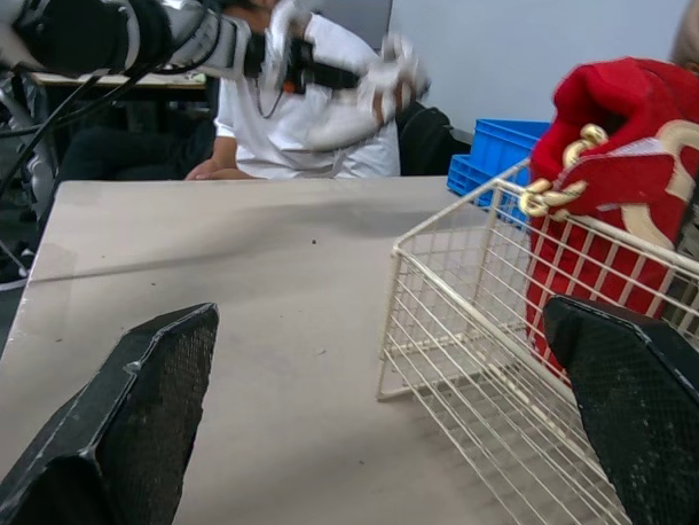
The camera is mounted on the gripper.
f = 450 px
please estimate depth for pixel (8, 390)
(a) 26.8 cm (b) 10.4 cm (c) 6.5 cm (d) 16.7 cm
a

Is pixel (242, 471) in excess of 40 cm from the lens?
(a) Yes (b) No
b

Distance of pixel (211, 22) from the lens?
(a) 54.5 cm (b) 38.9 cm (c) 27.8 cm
b

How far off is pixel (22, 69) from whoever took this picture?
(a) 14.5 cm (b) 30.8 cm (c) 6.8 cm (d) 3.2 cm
b

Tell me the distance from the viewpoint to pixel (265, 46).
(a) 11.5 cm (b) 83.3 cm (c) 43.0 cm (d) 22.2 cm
c

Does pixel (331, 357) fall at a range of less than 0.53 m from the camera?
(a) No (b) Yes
b

